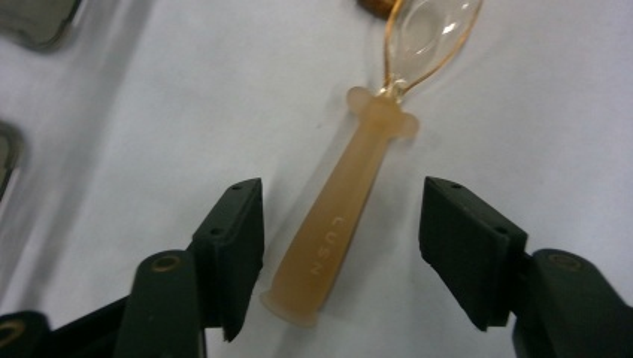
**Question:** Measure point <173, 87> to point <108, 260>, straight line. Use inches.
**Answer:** 2.7 inches

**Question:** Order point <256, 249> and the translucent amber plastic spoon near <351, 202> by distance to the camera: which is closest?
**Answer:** Point <256, 249>

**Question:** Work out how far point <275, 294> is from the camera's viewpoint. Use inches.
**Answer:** 4.2 inches

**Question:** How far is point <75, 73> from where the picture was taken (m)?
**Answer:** 0.117 metres

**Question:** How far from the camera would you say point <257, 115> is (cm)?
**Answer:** 11.9 centimetres

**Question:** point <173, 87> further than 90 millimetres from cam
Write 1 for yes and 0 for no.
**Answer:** 1

